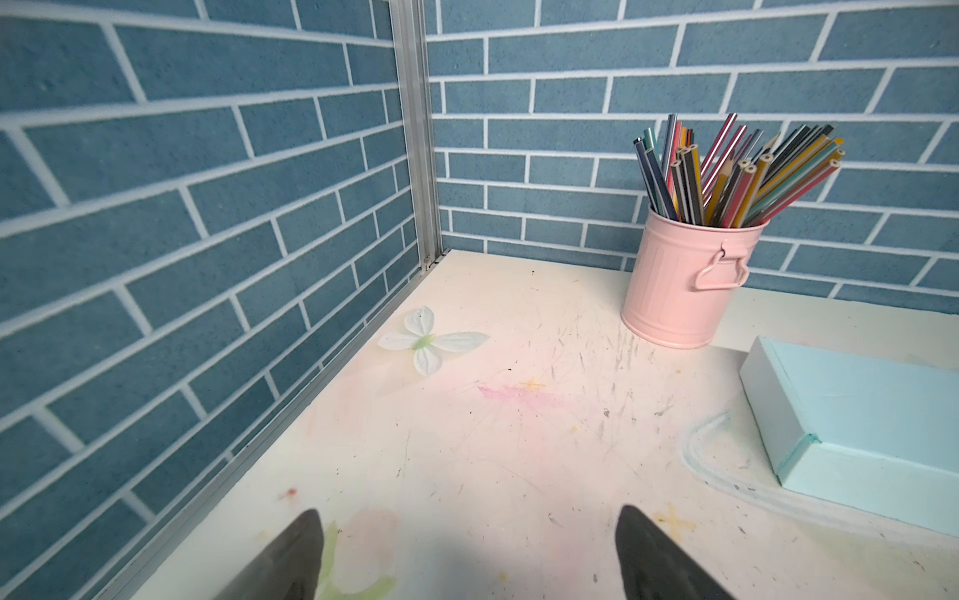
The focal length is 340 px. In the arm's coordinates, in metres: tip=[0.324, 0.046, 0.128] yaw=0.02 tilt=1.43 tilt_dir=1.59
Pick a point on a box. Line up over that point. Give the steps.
Box: at (857, 419)
Spot straight below the gripper: below the picture
Error right in the picture ≈ 0.255 m
Error up in the picture ≈ 0.096 m
Picture right, in the arm's axes = (cos(yaw), sin(yaw)) = (cos(0.02), sin(0.02)) = (1.000, 0.020)
Picture up, in the arm's axes = (-sin(yaw), cos(yaw)) = (-0.020, 1.000)
Move = error right · picture right + error up · picture up = 0.255 · (1.000, 0.020) + 0.096 · (-0.020, 1.000) = (0.253, 0.101) m
Goal = tip + move = (0.324, 0.046) + (0.253, 0.101) = (0.577, 0.147) m
Distance to move = √(0.253² + 0.101²) = 0.272 m
Lined up already (within 0.02 m)? 0.272 ≥ 0.02, so no
